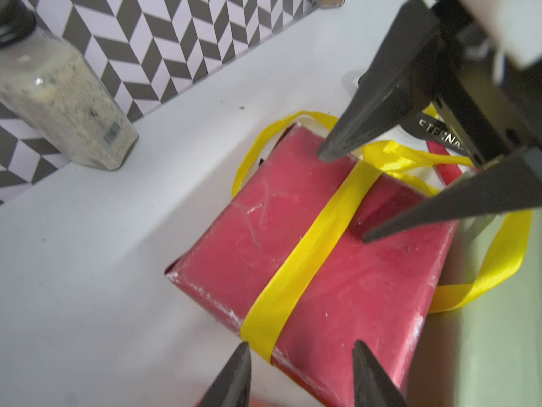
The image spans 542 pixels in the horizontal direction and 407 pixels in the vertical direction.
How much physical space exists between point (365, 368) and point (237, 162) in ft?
0.707

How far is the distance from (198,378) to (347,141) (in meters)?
0.189

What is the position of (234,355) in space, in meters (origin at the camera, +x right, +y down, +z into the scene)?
(-0.013, 0.052, 0.081)

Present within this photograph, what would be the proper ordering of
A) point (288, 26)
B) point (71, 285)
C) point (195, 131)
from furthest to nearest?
point (288, 26) → point (195, 131) → point (71, 285)

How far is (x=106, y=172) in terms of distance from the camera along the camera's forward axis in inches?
9.74

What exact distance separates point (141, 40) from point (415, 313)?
334 millimetres

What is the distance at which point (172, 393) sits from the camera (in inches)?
6.51

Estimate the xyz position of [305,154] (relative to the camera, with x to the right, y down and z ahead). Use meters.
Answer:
(0.025, -0.032, 0.162)

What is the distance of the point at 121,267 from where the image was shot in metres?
0.205

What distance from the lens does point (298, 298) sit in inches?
4.68

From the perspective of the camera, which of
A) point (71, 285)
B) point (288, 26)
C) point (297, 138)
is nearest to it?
point (297, 138)

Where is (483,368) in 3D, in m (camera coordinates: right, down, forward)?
(0.125, 0.091, 0.122)

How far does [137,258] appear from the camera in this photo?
208 millimetres

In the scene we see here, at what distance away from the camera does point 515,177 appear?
0.259 feet

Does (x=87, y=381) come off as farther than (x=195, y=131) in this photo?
No

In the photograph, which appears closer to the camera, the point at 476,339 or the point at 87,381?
the point at 476,339

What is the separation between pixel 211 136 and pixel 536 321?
1.020 ft

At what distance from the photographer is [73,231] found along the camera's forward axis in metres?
0.220

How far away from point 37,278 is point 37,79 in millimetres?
147

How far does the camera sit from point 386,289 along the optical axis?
11.9 centimetres

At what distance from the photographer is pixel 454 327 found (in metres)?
0.135

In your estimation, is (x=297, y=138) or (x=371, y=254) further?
(x=297, y=138)

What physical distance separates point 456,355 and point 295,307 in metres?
0.104
